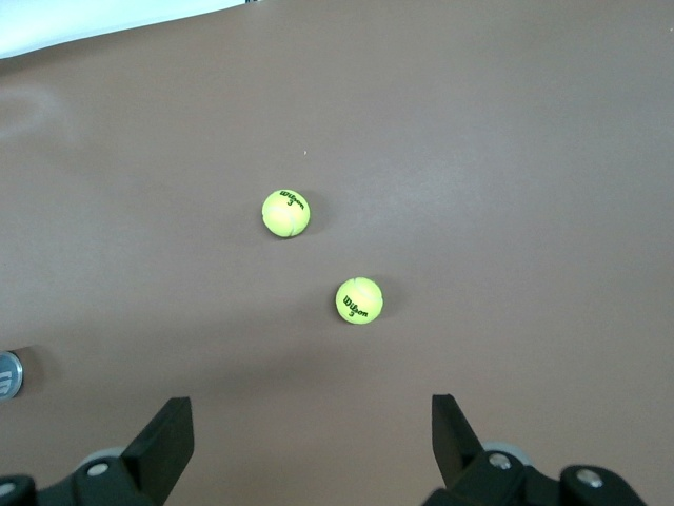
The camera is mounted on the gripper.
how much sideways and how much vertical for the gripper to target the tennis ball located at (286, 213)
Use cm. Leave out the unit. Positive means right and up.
[-6, 7]
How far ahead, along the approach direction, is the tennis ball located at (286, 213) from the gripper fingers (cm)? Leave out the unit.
42
